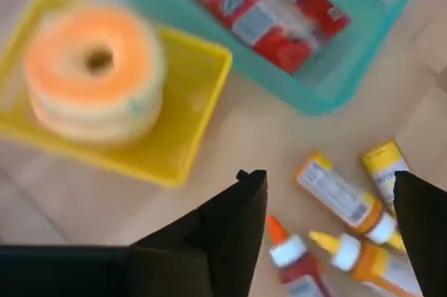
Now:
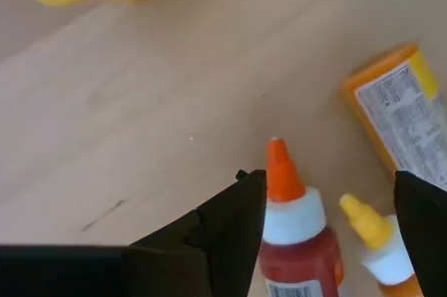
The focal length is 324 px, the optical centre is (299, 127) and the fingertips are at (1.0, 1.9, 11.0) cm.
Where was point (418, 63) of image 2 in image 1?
[319, 157]
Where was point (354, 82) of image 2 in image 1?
[295, 174]
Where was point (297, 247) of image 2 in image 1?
[294, 263]
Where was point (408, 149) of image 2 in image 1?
[329, 197]
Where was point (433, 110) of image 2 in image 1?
[333, 175]
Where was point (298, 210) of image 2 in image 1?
[289, 244]
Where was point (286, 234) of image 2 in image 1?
[287, 258]
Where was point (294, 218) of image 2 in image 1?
[288, 249]
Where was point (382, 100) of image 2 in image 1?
[309, 179]
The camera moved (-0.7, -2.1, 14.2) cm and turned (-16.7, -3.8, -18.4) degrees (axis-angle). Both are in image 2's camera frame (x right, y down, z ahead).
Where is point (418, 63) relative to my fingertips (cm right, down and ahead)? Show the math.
In image 1: (319, 157)
Lens distortion: small
Corrected for the turn = (319, 157) rotated by (16.7, 3.8, 18.4) degrees = (345, 72)
Shift in x = 345 - 418 = -73 px
Pixels from centre = 345 - 299 = 46 px
Depth = (focal length · move right - pixels from centre · move ahead) / shift = (324 · (-0.7) - 46 · 14.2) / (-73) = (-226.8 - 653.2) / (-73) = -880 / (-73) = 12.1 cm
Right of the camera = (x - centre x) · depth / focal length = (418 - 299) · 12.1 / 324 = 4.4 cm
Down from the camera = (y - centre y) · depth / focal length = (63 - 127) · 12.1 / 324 = -2.4 cm
Offset = (right, down, depth) - fingertips = (4.4, -2.4, 12.1) - (1.0, 1.9, 11.0) = (3.4, -4.3, 1.1) cm
Between the fingers? no
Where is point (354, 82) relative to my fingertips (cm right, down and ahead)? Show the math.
In image 1: (295, 174)
Lens distortion: small
Corrected for the turn = (295, 174) rotated by (16.7, 3.8, 18.4) degrees = (317, 80)
Shift in x = 317 - 354 = -37 px
Pixels from centre = 317 - 299 = 18 px
Depth = (focal length · move right - pixels from centre · move ahead) / shift = (324 · (-0.7) - 18 · 14.2) / (-37) = (-226.8 - 255.6) / (-37) = -482.4 / (-37) = 13.0 cm
Right of the camera = (x - centre x) · depth / focal length = (354 - 299) · 13.0 / 324 = 2.2 cm
Down from the camera = (y - centre y) · depth / focal length = (82 - 127) · 13.0 / 324 = -1.8 cm
Offset = (right, down, depth) - fingertips = (2.2, -1.8, 13.0) - (1.0, 1.9, 11.0) = (1.2, -3.7, 2.0) cm
Between the fingers? no
